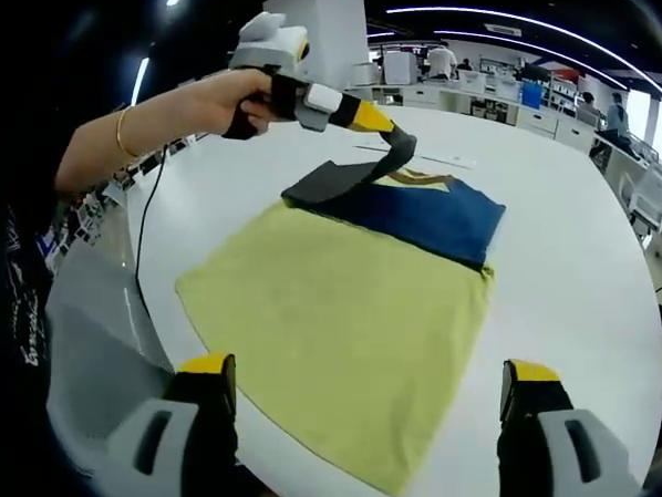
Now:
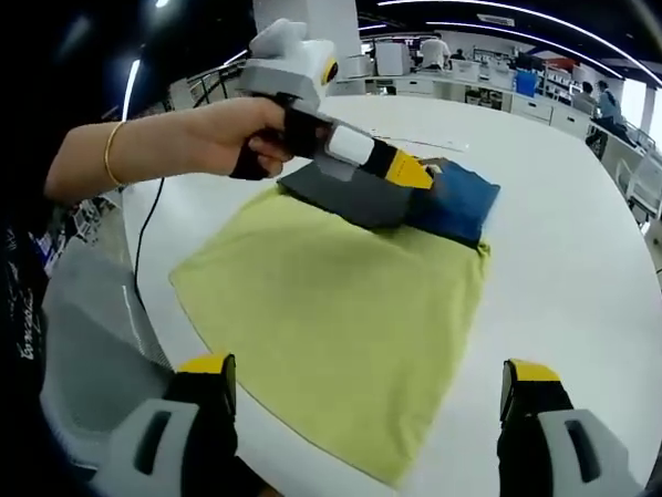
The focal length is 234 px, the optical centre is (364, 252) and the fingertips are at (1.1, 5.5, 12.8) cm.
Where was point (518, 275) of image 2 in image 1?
[520, 297]
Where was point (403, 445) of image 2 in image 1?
[404, 458]
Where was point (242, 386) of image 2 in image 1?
[245, 394]
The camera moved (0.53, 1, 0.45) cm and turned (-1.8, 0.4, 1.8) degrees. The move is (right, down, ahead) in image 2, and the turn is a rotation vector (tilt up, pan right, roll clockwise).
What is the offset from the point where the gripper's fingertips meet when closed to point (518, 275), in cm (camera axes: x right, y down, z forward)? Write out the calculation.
In image 1: (520, 297)
Lens distortion: too large to triangulate
Estimated depth ≈ 20.3 cm
Right of the camera ≈ 15.8 cm
Down from the camera ≈ 2.3 cm
From the fingertips = (right, down, depth) − fingertips = (15.8, 2.3, 20.3) − (1.1, 5.5, 12.8) = (14.7, -3.2, 7.5) cm
Between the fingers? no
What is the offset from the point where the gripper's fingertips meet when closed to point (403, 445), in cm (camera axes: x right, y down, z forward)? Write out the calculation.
In image 1: (404, 458)
Lens distortion: too large to triangulate
Estimated depth ≈ 11.8 cm
Right of the camera ≈ 2.7 cm
Down from the camera ≈ 13.3 cm
From the fingertips = (right, down, depth) − fingertips = (2.7, 13.3, 11.8) − (1.1, 5.5, 12.8) = (1.6, 7.8, -1.0) cm
Between the fingers? no
